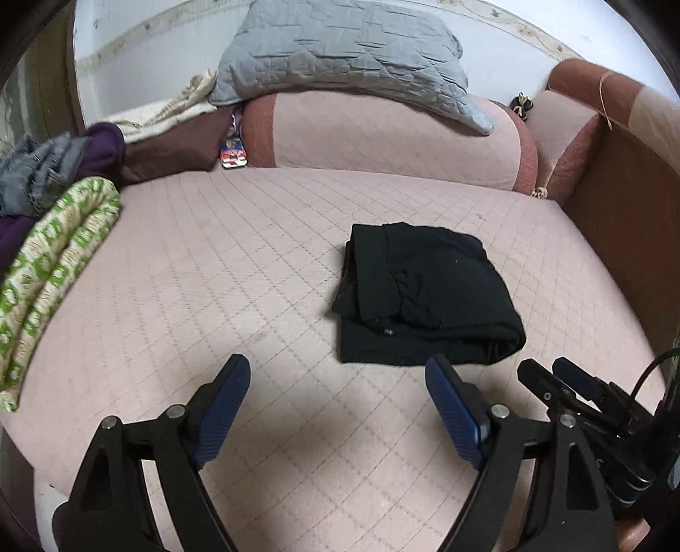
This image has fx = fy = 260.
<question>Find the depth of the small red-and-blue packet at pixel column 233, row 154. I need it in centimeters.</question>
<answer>Approximately 54.3 centimeters</answer>
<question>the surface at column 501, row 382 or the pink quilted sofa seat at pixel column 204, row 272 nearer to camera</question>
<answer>The surface at column 501, row 382</answer>
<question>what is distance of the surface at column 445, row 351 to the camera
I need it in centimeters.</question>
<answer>Approximately 24.7 centimeters</answer>
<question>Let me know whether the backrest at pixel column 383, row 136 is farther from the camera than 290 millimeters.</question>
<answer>Yep</answer>
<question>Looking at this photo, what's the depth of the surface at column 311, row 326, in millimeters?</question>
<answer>Approximately 274 millimeters</answer>
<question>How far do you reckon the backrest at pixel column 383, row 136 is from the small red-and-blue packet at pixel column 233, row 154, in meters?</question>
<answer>Approximately 0.358 meters</answer>
